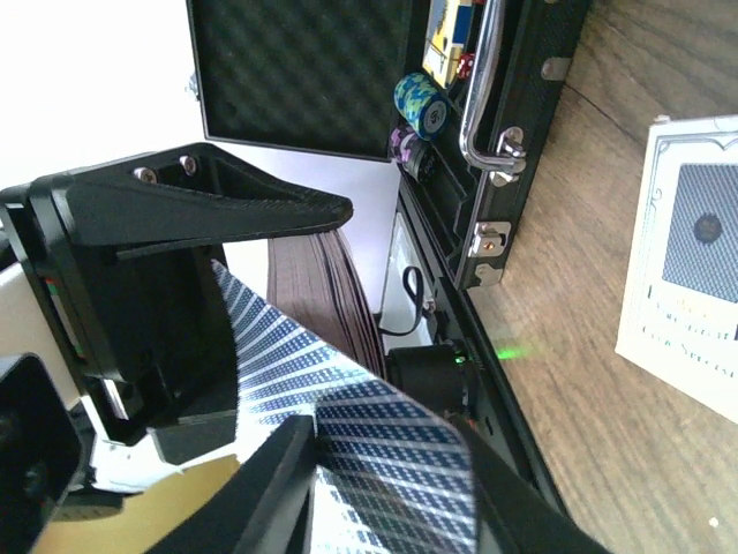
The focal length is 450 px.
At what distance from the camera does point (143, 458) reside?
37.0 cm

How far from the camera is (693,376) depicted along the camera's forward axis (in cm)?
14.6

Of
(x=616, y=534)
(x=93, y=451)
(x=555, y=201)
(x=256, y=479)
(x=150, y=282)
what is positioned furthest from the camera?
(x=93, y=451)

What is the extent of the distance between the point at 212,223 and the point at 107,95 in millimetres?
460

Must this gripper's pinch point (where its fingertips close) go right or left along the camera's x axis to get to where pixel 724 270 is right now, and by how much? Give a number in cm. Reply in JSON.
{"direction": "right", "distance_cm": 10.6}

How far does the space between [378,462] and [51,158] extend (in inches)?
23.81

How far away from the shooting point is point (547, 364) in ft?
0.878

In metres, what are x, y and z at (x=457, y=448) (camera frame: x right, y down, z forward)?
(0.014, 0.027, 0.070)

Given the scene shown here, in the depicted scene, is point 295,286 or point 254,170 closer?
point 295,286

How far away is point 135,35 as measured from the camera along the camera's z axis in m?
0.443

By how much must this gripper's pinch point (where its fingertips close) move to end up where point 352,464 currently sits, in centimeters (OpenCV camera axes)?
(-0.4, 0.1, -0.9)

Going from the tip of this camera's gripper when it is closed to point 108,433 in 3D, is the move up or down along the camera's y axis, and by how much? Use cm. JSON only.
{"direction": "down", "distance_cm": 2.4}

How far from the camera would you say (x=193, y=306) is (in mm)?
182

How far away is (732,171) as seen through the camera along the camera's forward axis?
0.130 m

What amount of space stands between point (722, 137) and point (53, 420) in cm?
21.4

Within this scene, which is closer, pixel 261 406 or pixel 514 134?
pixel 261 406

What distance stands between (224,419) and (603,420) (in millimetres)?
179

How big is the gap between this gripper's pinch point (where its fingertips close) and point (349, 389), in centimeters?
1.7

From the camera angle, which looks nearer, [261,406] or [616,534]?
[261,406]

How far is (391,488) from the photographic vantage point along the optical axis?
8.0 cm

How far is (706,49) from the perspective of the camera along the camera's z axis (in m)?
0.158

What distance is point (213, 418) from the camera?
6.12 inches

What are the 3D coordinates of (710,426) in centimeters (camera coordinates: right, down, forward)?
(12.6, 5.5, 16.2)

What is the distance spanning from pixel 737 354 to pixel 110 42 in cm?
54.8

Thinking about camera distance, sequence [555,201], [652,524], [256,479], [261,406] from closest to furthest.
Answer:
[256,479] → [261,406] → [652,524] → [555,201]

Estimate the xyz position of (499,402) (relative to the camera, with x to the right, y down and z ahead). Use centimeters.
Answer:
(9.6, 9.1, 32.5)

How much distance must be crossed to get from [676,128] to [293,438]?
157 millimetres
